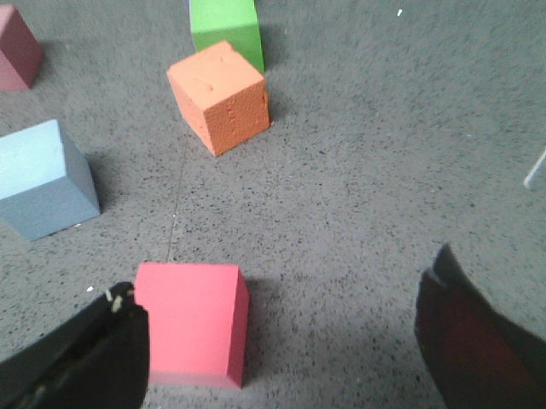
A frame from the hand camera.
How much distance separates the camera from the point at (x=419, y=65)?
(1) 0.417m (2) 2.153m (3) 0.721m (4) 1.246m
Answer:
1
Looking at this photo, what's the depth of the point at (x=251, y=184)?
(1) 0.740m (2) 0.356m
Answer:
2
What depth does the camera see the point at (x=543, y=118) at?
(1) 0.205m (2) 0.371m (3) 1.222m (4) 0.674m
Answer:
2
